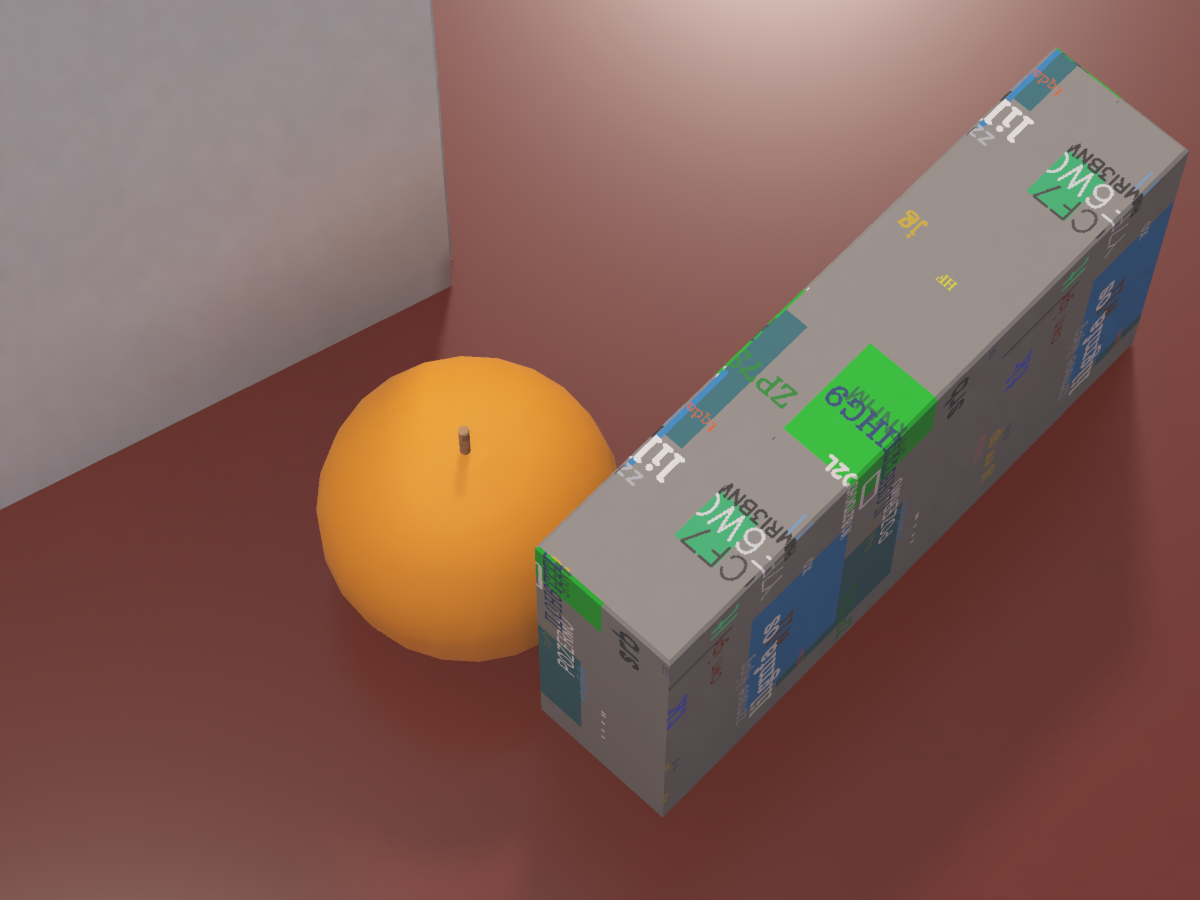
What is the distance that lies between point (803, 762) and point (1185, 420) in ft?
0.427

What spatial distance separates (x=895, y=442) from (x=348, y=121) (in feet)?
0.467

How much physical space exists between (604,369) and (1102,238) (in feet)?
0.482

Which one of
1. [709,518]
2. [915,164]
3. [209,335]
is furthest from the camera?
[915,164]

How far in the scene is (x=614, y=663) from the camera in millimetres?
806

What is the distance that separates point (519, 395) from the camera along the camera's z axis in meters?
0.844

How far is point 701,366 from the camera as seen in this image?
91.5 cm

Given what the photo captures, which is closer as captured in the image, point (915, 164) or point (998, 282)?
point (998, 282)

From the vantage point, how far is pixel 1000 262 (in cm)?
81.6

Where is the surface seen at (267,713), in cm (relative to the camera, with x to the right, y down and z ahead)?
(-7.8, 6.2, 87.7)

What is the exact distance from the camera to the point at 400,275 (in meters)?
0.905

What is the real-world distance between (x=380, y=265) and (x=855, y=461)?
6.03 inches

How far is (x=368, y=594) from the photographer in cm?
84.4

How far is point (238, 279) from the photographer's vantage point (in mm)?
863

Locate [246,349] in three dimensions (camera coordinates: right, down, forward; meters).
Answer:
(-0.085, -0.024, 0.895)

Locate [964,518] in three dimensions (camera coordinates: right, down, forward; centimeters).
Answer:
(8.8, 1.7, 89.8)

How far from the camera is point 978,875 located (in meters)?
0.860

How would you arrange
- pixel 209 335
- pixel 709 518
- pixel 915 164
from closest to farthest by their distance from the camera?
pixel 709 518, pixel 209 335, pixel 915 164

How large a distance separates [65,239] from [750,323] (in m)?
0.191

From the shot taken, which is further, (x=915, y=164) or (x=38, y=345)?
(x=915, y=164)

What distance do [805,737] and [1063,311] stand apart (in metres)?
0.119

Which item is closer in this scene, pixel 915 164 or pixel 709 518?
pixel 709 518

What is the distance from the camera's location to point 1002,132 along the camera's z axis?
32.68 inches
